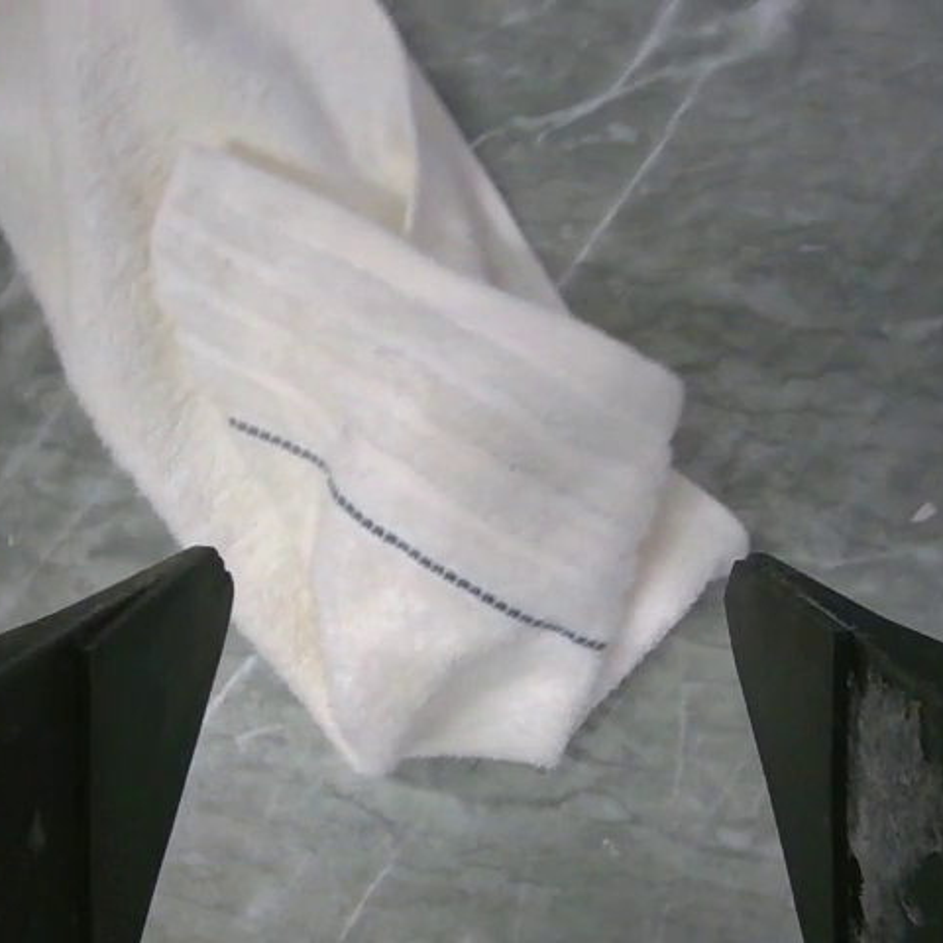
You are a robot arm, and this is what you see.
gripper pushed 4 cm where it points... still short of the towel at x=368, y=417? Answer: yes
Determine the left-right offset of the towel at x=368, y=417 from the fingertips. (Unit: centimeters) Answer: left: 3.1
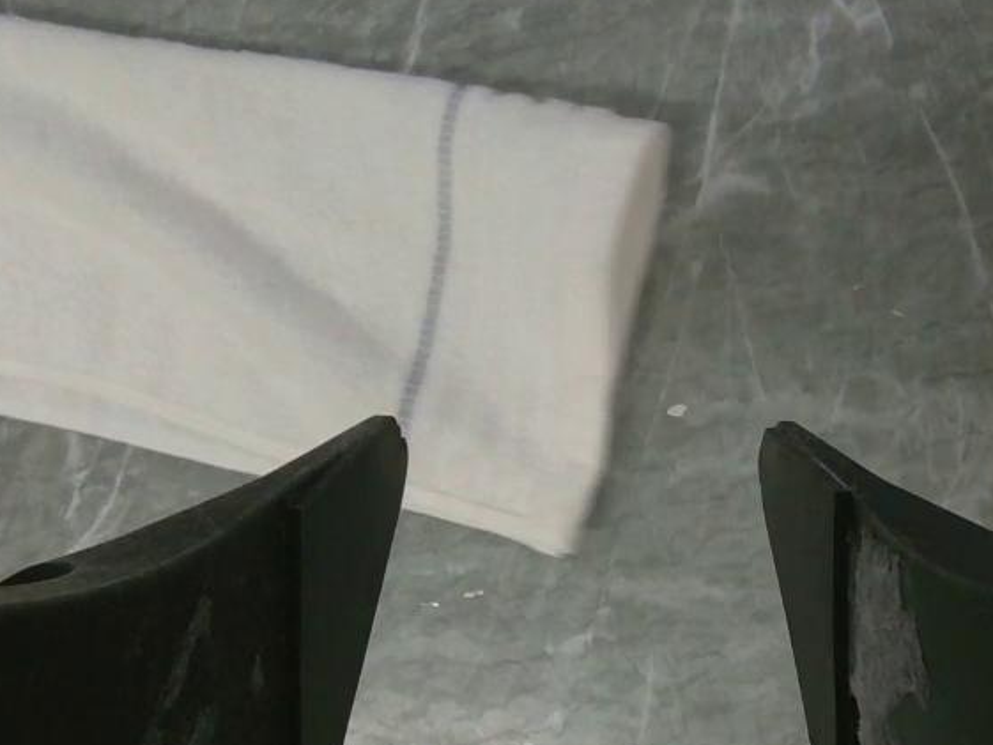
gripper pushed 21 cm where it points... still short of the white towel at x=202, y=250? Answer: no
Determine the left-right offset of the white towel from the fingertips. (Unit: centimeters) Answer: left: 15.2
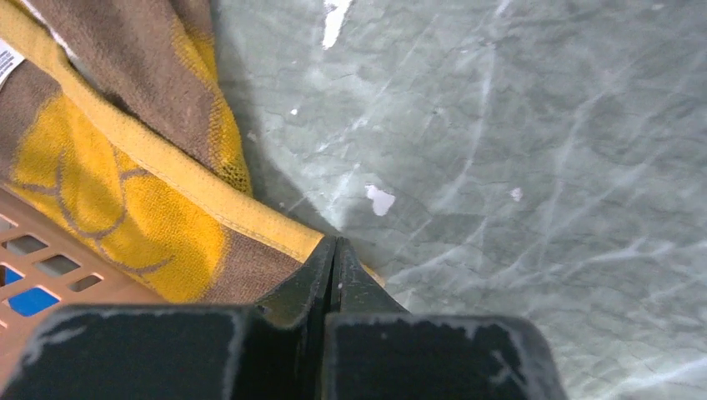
gripper pushed 7.7 cm where it points... still short of the towel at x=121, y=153? Answer: no
Determine the left-right offset of the towel from the fingertips. (Unit: centimeters) Answer: left: 9.5
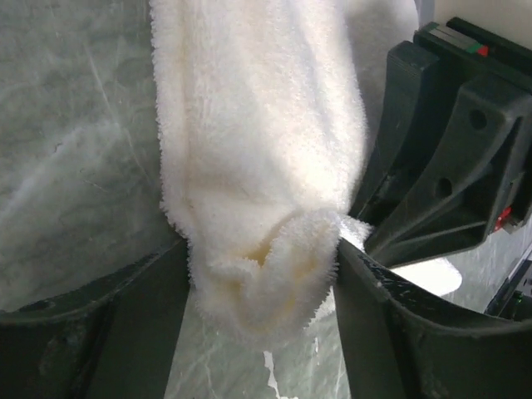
Determine the left-right offset of the towel at x=266, y=130 from the fingertips. (Unit: centimeters) Answer: right: 0.3
